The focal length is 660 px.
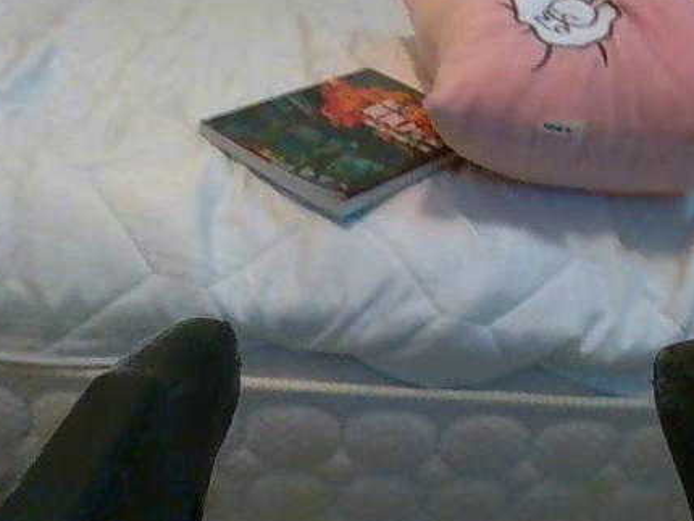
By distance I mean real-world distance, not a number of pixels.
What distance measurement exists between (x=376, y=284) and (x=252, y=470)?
0.155 metres

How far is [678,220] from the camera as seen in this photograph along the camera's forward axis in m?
0.471

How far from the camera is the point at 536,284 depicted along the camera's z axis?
0.429m

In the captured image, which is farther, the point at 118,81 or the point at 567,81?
the point at 118,81

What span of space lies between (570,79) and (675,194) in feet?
0.488

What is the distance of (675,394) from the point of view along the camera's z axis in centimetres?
9.1

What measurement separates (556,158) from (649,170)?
0.215 ft

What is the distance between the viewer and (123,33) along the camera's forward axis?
650 millimetres

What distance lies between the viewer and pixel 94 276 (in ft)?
1.336

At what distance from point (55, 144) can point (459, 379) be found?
0.312 metres

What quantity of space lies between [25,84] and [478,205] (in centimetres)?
35.8

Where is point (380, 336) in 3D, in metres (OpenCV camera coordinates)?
(0.021, 0.048, 0.410)

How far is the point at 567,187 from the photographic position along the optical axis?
1.582ft

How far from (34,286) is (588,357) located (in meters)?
0.348

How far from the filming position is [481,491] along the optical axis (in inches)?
18.48

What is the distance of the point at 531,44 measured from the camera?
418 millimetres

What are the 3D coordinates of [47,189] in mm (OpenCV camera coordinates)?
(-185, -43, 427)

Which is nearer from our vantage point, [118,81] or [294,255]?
[294,255]

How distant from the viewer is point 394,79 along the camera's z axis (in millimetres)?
601

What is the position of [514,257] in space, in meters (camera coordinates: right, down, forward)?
(0.113, -0.002, 0.437)

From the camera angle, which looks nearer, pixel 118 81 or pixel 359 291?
pixel 359 291
